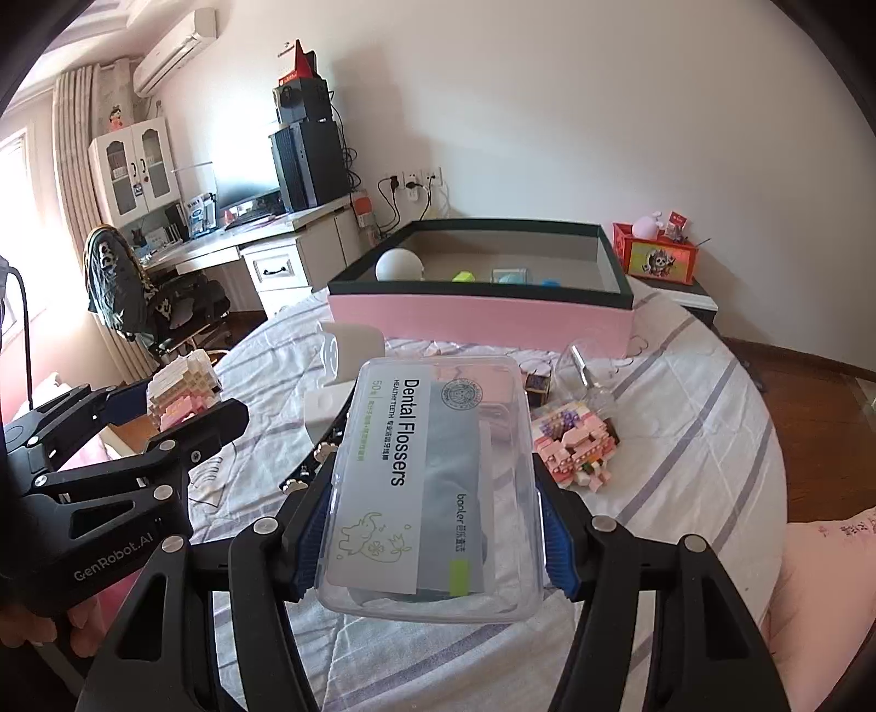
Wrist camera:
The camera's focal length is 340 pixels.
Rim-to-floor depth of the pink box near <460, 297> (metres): 0.052
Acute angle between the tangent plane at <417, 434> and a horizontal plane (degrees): 13
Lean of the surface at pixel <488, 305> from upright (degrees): 3
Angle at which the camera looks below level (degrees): 35
